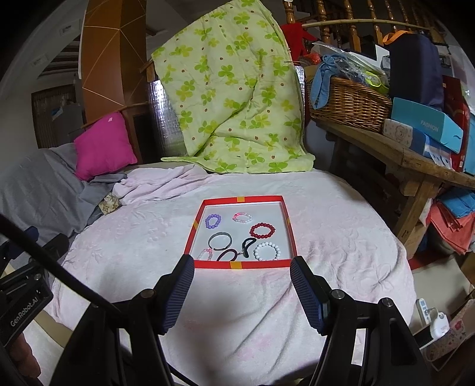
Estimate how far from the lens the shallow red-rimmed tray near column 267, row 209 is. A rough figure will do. 0.58 metres
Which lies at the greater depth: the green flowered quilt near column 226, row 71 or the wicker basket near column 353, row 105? The green flowered quilt
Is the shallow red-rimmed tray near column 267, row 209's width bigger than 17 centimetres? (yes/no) Yes
